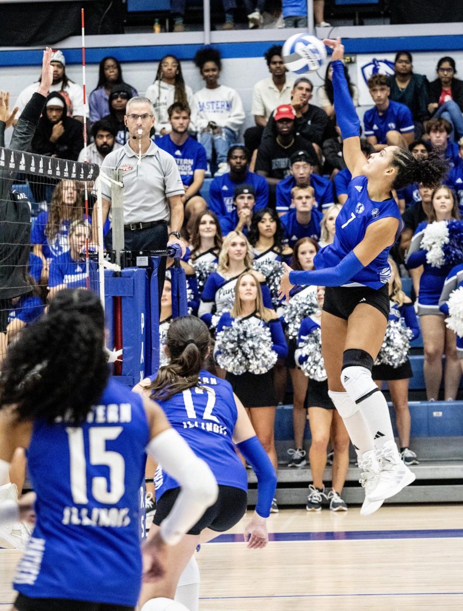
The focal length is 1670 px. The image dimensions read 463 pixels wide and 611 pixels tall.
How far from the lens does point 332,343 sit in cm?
1045

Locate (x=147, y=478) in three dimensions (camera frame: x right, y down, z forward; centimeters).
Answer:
(-69, 143, 1381)

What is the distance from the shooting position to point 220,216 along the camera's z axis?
20.0m

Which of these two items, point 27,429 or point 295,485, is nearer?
point 27,429

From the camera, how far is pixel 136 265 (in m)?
11.5

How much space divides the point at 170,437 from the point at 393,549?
27.4 feet

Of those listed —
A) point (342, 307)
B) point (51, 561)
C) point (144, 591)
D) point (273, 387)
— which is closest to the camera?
point (51, 561)

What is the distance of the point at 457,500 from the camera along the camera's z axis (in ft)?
53.0

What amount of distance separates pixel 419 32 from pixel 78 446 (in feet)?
69.6

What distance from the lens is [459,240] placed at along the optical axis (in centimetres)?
1683

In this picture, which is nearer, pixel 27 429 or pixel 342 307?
pixel 27 429

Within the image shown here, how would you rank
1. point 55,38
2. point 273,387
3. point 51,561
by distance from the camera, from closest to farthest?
1. point 51,561
2. point 273,387
3. point 55,38

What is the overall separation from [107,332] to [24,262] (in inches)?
284

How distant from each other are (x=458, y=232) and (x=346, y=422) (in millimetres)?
6965

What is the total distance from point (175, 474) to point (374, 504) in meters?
4.84

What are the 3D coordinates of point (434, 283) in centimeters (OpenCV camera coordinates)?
(208, -23, 1716)

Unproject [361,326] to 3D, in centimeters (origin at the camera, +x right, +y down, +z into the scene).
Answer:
(76, 12, 981)

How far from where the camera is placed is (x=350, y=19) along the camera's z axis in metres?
26.5

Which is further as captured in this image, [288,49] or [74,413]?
[288,49]

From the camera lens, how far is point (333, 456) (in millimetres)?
15750

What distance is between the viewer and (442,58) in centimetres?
2284

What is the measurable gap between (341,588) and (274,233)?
717 cm

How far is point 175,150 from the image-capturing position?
20797mm
